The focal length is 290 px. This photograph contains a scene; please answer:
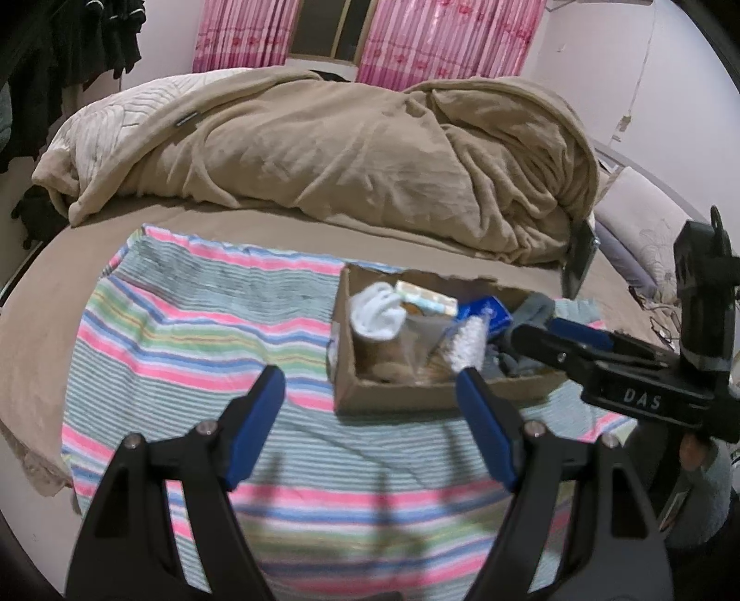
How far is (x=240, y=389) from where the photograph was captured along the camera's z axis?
220 millimetres

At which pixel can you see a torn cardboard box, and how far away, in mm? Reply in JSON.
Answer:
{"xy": [393, 398], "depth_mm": 203}

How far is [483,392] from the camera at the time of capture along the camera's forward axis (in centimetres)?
9.6

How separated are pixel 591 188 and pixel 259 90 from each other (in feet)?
2.54

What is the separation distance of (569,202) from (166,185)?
0.87 meters

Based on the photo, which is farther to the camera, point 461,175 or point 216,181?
point 461,175

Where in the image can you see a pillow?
[643, 222]

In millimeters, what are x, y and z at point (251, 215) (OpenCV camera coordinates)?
(-197, -141, 438)

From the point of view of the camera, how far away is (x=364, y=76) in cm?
203.7

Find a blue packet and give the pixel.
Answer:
(495,313)

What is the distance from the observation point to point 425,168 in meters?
0.45

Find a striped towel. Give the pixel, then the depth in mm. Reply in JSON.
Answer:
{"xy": [194, 315], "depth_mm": 266}

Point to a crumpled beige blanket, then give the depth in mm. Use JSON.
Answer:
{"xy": [352, 148], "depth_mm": 416}

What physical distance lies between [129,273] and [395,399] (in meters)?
0.29

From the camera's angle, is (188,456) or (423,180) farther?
(423,180)

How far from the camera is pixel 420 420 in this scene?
23.4 centimetres

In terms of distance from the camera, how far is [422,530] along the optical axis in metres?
0.17

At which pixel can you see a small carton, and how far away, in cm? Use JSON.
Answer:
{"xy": [426, 298], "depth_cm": 26.7}

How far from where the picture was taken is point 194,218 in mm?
395

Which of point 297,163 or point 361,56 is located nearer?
point 297,163

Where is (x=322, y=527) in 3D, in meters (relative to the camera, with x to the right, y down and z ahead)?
(-0.032, 0.158, 0.147)

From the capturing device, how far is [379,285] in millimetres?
227

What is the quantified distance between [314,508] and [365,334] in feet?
0.45
